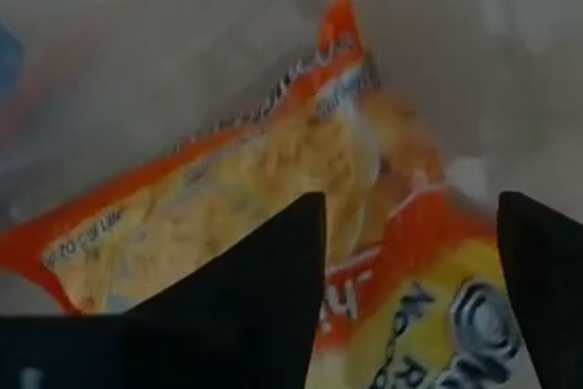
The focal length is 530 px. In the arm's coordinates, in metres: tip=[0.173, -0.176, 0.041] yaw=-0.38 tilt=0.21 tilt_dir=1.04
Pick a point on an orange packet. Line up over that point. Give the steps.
Orange packet: pixel (254, 197)
Going straight down, the gripper lands at: (406, 182)
Gap right in the image: about -0.040 m
Gap up in the image: about -0.003 m
Image right, in the arm's axes = (cos(yaw), sin(yaw)) = (cos(-0.38), sin(-0.38)) = (0.929, -0.371)
Image up, in the arm's axes = (-sin(yaw), cos(yaw)) = (0.371, 0.929)
Move = gap right * image right + gap up * image up = -0.040 * (0.929, -0.371) + (-0.003) * (0.371, 0.929) = (-0.038, 0.012) m
New position = tip + move = (0.173, -0.176) + (-0.038, 0.012) = (0.135, -0.164) m
Length of the move = sqrt((-0.038)^2 + 0.012^2) = 0.040 m
Already lined up (within 0.02 m)? 0.040 >= 0.02, so no
